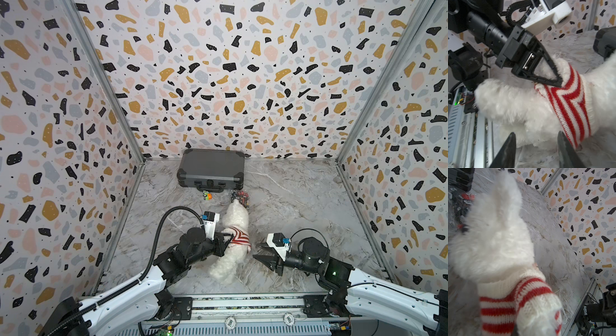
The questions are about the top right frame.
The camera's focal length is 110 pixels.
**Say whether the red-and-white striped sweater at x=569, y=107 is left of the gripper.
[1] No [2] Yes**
1

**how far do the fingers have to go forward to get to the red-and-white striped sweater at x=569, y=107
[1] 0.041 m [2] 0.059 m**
2

